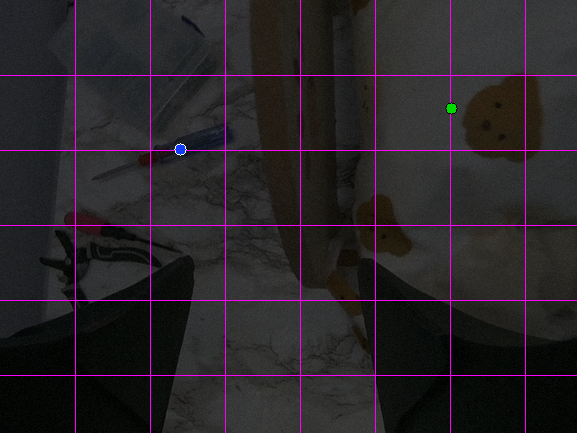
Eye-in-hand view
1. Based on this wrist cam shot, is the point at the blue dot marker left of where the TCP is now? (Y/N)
Y
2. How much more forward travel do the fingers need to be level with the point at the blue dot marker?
Looking down the gripper's axis, the fingertips are behind the point at the blue dot marker by 254 millimetres.
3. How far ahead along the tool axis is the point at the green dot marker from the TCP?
The forward offset of the point at the green dot marker from the gripper's fingertips along the gripper's axis is 73 millimetres.
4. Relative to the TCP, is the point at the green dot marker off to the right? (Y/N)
Y
